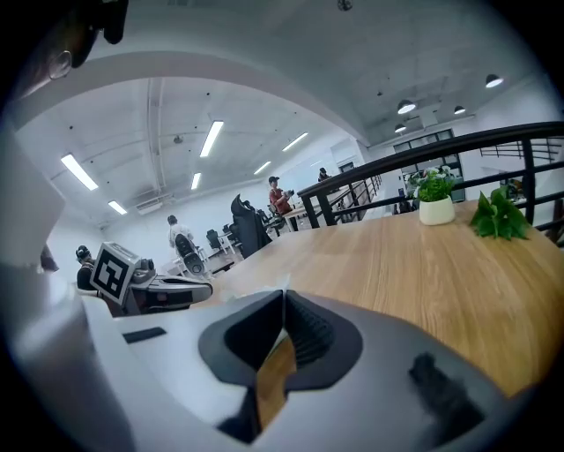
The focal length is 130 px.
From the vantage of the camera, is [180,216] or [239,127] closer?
[239,127]

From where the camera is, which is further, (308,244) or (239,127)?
(239,127)

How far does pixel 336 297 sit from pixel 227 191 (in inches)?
254.38

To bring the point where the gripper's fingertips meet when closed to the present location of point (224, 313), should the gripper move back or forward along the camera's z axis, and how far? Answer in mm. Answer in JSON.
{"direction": "back", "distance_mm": 43}

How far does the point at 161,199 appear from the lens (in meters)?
4.14

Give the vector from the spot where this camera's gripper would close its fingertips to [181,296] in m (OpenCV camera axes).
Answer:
(-0.152, 0.054, 0.053)

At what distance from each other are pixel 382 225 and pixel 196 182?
5252 mm

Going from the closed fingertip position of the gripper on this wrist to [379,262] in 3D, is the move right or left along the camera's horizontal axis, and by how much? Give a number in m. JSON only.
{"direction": "right", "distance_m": 0.255}

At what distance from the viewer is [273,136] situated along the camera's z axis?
4.69 meters

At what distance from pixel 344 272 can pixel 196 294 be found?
13.44 inches

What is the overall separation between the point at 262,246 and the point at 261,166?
5.85 m

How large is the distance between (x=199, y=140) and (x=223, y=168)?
2.23 m

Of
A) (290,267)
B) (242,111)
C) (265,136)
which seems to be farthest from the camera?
(265,136)

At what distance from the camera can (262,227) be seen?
1.03 m

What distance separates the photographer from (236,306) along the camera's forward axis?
0.07 m

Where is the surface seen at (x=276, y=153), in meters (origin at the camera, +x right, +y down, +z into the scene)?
(-0.383, -3.285, 5.565)

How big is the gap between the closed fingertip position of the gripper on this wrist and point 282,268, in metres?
0.41

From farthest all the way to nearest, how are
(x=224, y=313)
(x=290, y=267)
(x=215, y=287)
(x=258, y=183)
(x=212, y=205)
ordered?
(x=258, y=183) > (x=212, y=205) > (x=215, y=287) > (x=290, y=267) > (x=224, y=313)

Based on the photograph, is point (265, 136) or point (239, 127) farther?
point (265, 136)

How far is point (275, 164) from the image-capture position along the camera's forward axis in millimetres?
5788

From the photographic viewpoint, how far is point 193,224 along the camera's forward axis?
4.95 m

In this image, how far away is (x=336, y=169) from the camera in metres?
4.79

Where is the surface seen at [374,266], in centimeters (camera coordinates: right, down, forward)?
(23.0, 10.3, 29.9)

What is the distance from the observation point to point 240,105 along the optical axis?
255.1cm

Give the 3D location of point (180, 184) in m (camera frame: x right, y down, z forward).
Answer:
(-4.364, -1.718, 4.606)

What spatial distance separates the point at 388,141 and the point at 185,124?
7143mm

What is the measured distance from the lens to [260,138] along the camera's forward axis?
4417mm
